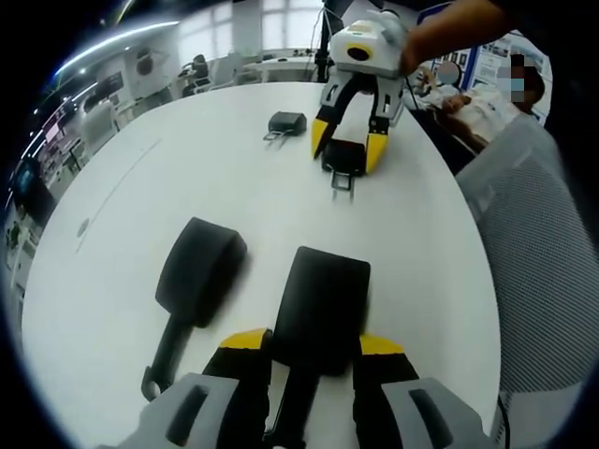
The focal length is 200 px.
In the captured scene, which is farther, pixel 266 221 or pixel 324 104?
pixel 324 104

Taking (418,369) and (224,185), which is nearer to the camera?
(418,369)

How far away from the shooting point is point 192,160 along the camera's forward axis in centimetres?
23.8

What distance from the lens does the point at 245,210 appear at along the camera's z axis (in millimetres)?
184

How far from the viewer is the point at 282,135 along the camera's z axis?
0.267 meters

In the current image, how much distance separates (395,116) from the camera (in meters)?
0.178

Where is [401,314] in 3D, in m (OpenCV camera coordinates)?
(0.072, 0.057, 0.134)

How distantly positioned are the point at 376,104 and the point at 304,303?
22.3 centimetres

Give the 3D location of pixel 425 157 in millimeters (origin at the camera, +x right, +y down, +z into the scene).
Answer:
(193, -135, 263)

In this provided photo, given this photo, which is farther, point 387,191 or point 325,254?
point 387,191

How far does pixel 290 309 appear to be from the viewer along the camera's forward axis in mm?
113

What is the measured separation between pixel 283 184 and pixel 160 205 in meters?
0.152

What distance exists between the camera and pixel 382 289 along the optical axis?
0.476 feet

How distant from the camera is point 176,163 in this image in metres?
0.236

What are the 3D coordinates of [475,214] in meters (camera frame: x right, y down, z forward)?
(0.247, -0.038, 0.212)

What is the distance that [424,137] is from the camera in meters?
0.315

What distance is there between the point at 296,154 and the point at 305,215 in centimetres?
10.5

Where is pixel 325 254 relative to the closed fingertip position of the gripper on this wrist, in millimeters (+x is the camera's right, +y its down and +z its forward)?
(8, -49, 15)

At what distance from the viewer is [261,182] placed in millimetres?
207

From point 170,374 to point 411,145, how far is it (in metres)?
0.429

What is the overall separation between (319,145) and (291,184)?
68 millimetres

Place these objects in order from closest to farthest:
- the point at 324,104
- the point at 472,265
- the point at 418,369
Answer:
the point at 418,369
the point at 472,265
the point at 324,104

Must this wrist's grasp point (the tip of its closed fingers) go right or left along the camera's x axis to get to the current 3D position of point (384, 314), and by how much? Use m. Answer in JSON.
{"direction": "right", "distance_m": 0.054}

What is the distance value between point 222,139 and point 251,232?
0.203m

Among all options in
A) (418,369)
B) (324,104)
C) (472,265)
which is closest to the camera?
(418,369)

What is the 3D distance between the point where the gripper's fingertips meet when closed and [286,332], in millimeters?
18

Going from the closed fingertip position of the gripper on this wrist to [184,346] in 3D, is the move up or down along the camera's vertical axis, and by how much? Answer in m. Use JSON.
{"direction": "down", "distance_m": 0.020}
